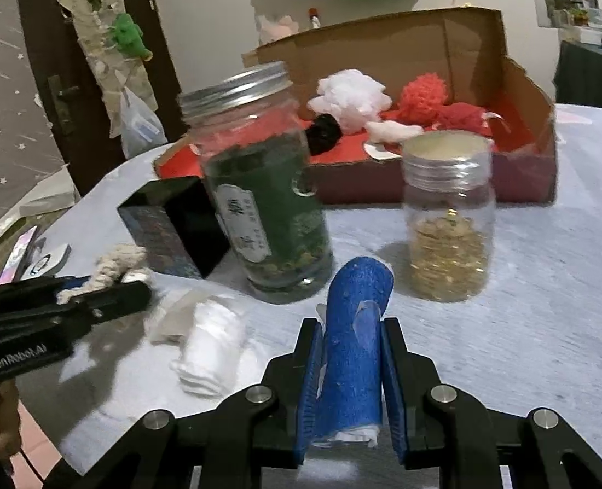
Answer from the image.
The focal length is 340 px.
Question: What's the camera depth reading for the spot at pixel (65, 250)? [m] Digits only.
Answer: 0.368

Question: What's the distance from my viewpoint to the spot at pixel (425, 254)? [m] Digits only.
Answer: 0.153

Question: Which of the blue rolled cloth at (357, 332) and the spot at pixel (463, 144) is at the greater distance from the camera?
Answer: spot at pixel (463, 144)

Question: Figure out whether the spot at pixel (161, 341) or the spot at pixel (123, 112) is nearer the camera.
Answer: spot at pixel (161, 341)

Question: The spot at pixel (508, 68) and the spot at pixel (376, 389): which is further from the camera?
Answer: spot at pixel (508, 68)

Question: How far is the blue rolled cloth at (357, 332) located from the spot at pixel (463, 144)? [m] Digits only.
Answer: 0.091

